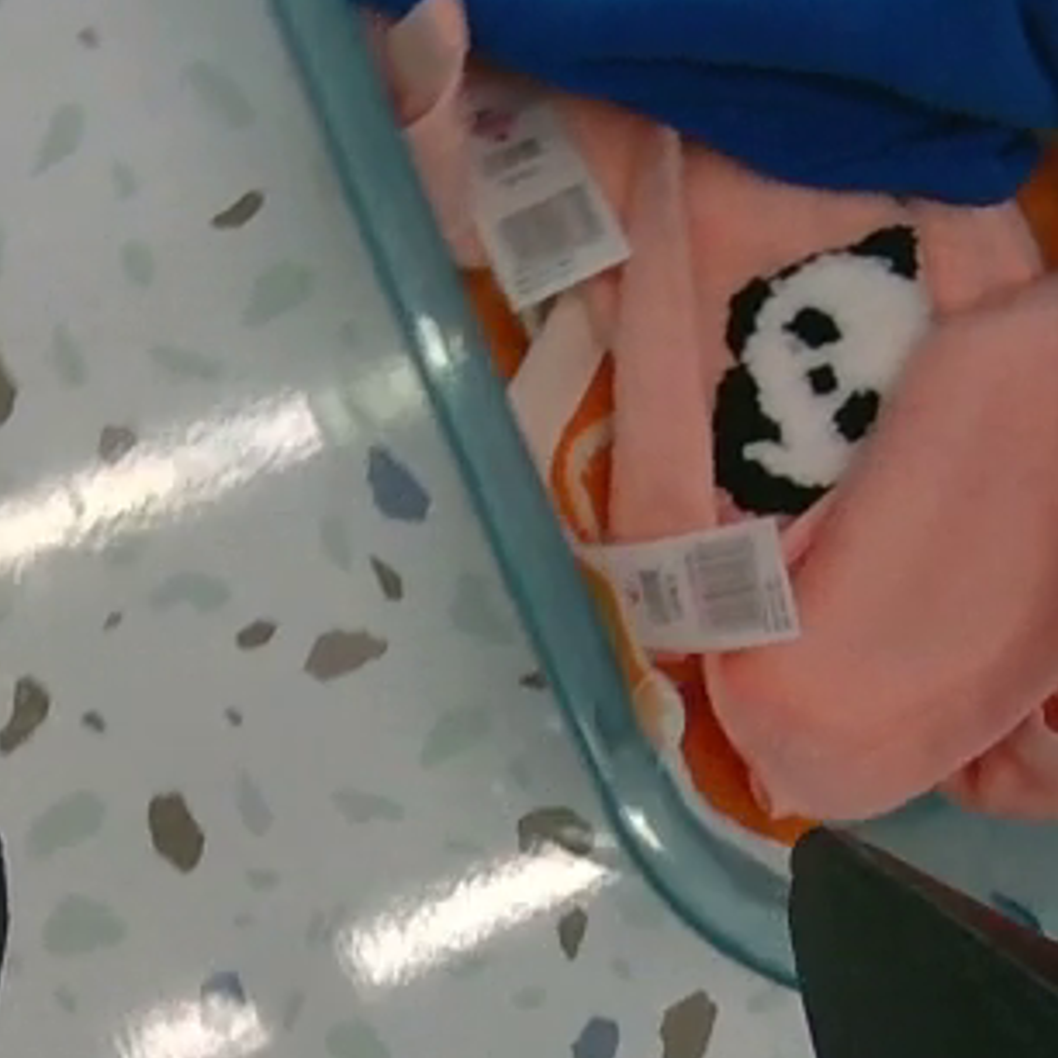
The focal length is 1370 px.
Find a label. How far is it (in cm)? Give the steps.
Position in the image: (544, 223)
Opposite edges: (474, 92), (575, 285)
Size in the image = sqrt((575 - 474)^2 + (285 - 92)^2) = 218 px
Actual size: about 4.8 cm
Depth = focal length * actual size / size in the image = 1370 * 4.8 / 218 = 30.2 cm
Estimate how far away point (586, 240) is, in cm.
30.3
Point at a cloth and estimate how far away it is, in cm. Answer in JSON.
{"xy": [1038, 644], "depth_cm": 31.3}
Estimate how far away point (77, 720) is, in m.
0.34
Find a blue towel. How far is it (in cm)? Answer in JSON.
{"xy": [869, 22], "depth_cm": 24.8}
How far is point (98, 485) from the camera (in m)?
0.34
